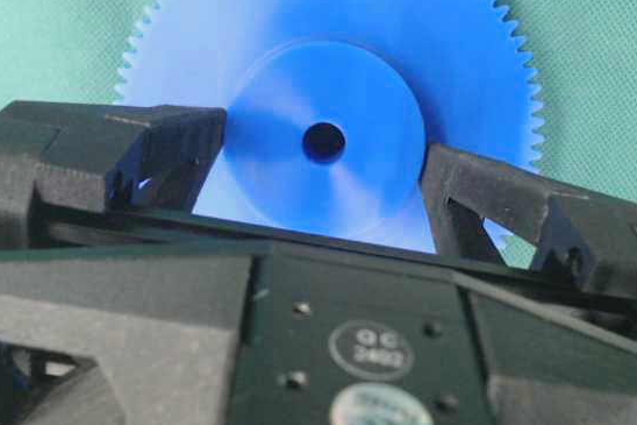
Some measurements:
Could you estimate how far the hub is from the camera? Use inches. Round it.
8 inches
